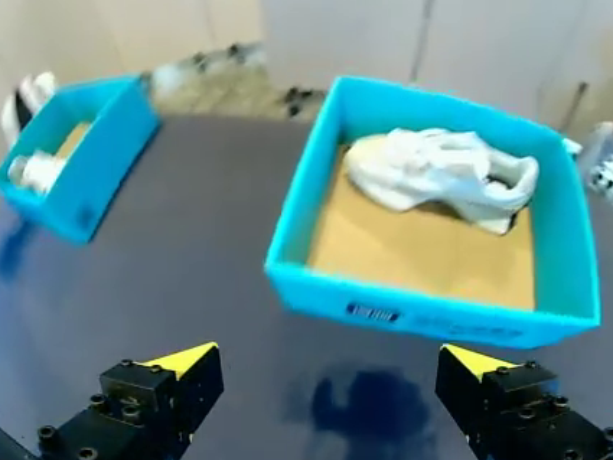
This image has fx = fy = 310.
[request] I want to know how far the spot at pixel (235, 59) is from the camera. No need to be exact.
[reply] Estimated at 83 inches.
[request] camera distance: the spot at pixel (235, 123) less than the spot at pixel (564, 156)? (yes/no)
[reply] no
[request] Given 6 inches, is the spot at pixel (489, 279) nearer the camera than that? (yes/no)
[reply] no
